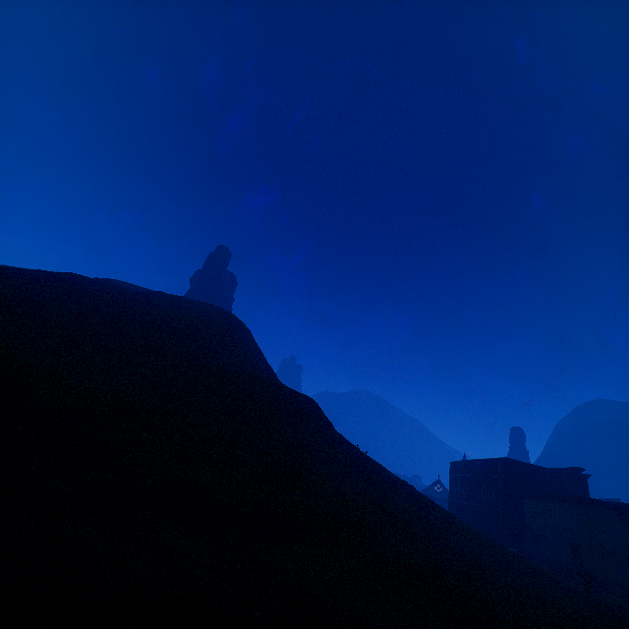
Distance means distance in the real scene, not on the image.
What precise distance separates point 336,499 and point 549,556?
104 feet

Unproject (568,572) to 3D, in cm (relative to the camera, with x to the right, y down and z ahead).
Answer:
(2600, 2640, 3219)

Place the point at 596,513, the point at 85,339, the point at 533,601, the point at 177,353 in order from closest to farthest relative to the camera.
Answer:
1. the point at 533,601
2. the point at 85,339
3. the point at 177,353
4. the point at 596,513

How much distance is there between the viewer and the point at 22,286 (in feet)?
88.7

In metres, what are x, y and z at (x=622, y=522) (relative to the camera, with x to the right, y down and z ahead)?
(30.74, 20.74, 31.38)

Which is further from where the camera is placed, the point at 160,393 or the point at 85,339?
the point at 85,339

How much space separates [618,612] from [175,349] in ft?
120

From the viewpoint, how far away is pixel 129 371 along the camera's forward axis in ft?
72.4

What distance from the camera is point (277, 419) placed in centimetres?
2452

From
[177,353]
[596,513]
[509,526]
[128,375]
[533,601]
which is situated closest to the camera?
[533,601]

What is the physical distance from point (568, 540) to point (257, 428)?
36.1 meters

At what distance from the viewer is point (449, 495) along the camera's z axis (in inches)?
2195

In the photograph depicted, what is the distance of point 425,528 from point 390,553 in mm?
10739

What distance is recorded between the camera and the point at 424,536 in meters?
23.7

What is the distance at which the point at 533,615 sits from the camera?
1361 centimetres

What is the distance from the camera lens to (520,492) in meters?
42.4

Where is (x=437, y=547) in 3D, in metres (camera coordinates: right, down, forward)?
(9.07, 17.16, 23.12)

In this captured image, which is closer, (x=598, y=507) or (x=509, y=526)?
(x=598, y=507)

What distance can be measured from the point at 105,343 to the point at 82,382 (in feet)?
25.2

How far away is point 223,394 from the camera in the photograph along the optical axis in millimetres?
23344

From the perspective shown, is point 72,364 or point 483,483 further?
point 483,483

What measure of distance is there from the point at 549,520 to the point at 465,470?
16928 millimetres

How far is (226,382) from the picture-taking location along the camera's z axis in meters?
25.8
